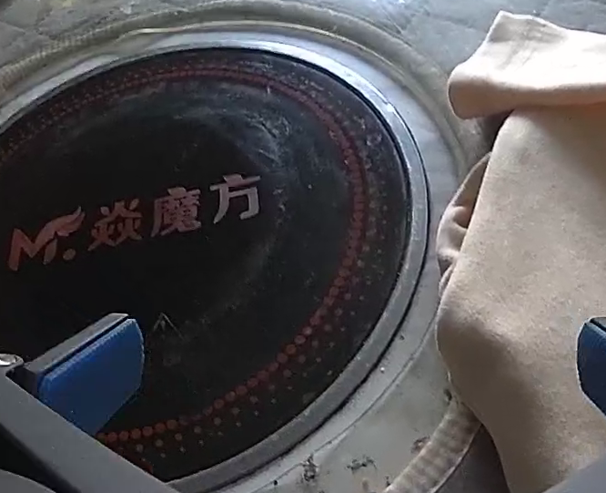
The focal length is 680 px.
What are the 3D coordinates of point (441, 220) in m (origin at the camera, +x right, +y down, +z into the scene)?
(0.051, -0.009, 0.246)

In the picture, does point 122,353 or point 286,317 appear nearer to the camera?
point 122,353

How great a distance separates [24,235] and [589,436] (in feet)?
0.808

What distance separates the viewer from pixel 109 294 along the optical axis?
0.264m

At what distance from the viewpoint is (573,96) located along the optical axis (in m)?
0.224

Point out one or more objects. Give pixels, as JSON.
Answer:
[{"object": "round black glass hob", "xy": [167, 228]}]

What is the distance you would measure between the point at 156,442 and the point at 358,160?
0.141 meters

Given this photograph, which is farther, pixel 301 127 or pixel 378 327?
pixel 301 127

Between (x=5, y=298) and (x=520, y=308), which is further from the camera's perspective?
(x=5, y=298)

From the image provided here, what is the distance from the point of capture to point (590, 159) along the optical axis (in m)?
0.219

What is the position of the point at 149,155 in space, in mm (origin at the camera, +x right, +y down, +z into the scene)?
(-72, -41, 310)

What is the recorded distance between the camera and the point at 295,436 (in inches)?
8.37

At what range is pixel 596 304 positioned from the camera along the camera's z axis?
0.195m

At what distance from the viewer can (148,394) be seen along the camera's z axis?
23.3cm

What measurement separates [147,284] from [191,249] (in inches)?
0.91

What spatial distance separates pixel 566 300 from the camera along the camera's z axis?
19.6 cm

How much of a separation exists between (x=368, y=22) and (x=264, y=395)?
206mm

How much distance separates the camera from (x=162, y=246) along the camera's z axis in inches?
10.78
